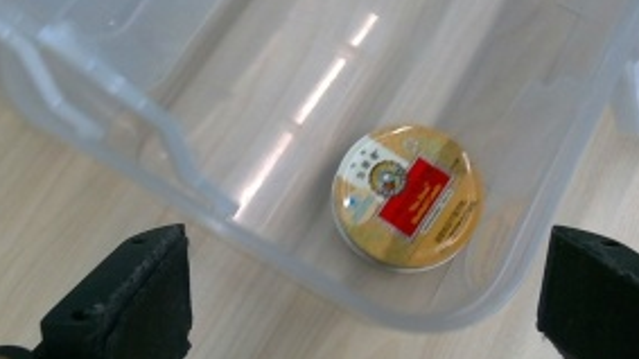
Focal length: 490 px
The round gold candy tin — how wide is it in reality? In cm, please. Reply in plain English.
6.8 cm wide.

